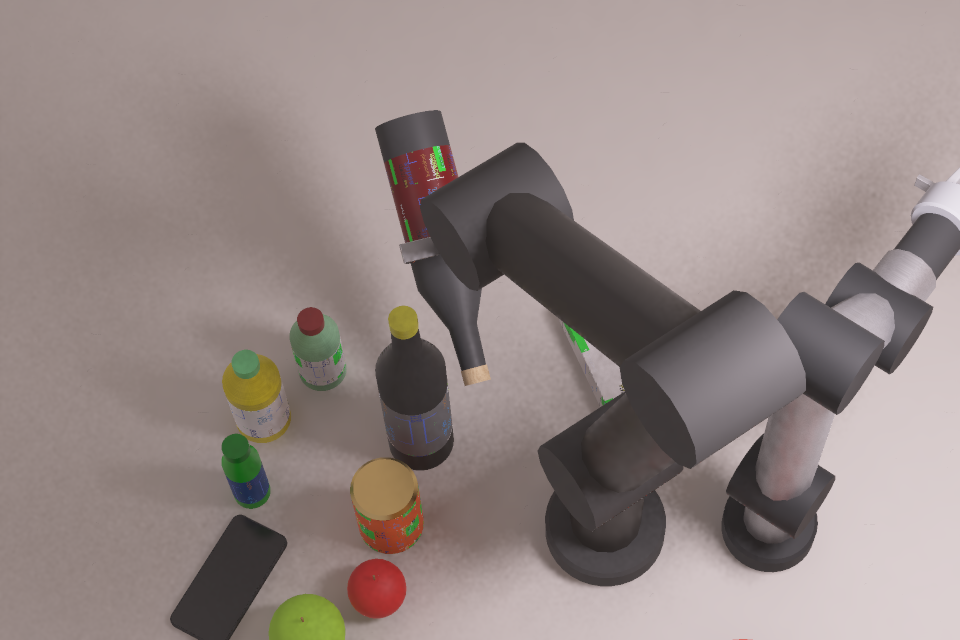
Q1. How far is the spot at pixel column 774, row 561 located from the bottle seen at column 256, row 397? Tell me briefly.
A1. Close to 0.60 m.

Q2. What is the depth value of the phone seen at column 229, row 580? Tell me briefly.
A2. Roughly 2.00 m from the viewpoint.

Q3. What's the as-the-crow-flies distance from the spot at pixel column 234, row 286 to the phone seen at column 229, row 580? Tell me briefly.
A3. ~0.38 m

Q4. Can you tell if the spot at pixel column 234, row 286 is more than 5 m away from the camera? (yes/no)
A4. No

Q5. In this picture, how far from the camera is the bottle seen at column 256, row 397? Tell me briefly.
A5. About 1.99 m.

